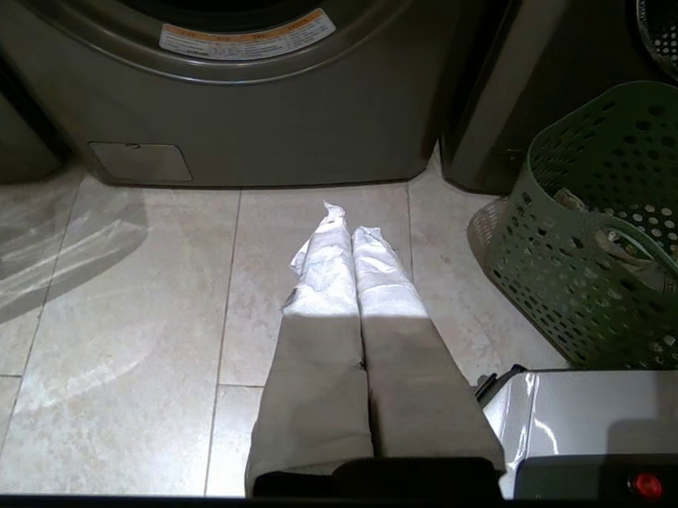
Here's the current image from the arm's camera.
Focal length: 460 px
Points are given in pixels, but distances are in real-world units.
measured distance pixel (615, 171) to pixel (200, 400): 78.6 centimetres
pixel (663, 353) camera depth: 59.3 centimetres
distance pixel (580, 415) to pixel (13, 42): 84.9 centimetres
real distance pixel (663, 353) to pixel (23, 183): 112.7 centimetres
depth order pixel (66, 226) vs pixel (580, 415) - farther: pixel (66, 226)
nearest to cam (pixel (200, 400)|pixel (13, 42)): pixel (13, 42)
